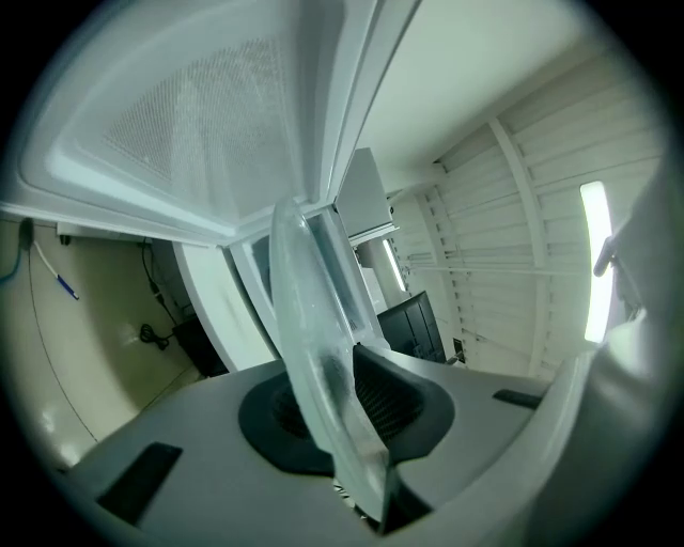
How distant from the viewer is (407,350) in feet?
3.885

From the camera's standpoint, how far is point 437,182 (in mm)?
1735

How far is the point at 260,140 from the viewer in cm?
10.0

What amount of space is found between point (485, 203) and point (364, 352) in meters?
2.175

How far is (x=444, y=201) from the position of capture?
1900mm

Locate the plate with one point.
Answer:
(312, 322)

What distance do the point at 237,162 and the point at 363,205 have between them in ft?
2.829

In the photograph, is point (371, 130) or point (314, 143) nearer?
point (314, 143)

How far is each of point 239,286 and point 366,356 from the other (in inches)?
13.64

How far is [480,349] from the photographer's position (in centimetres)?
212.0

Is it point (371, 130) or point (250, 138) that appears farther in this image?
point (371, 130)

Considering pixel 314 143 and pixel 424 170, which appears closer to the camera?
pixel 314 143

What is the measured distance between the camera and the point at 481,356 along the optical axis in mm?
2117

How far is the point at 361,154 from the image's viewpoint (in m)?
0.829

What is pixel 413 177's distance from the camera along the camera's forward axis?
61.31 inches

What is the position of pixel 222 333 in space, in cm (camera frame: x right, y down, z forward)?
(-19.8, 10.1, 22.0)

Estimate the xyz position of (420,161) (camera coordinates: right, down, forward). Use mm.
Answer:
(843, -1220, 1470)

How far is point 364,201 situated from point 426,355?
52.19 inches
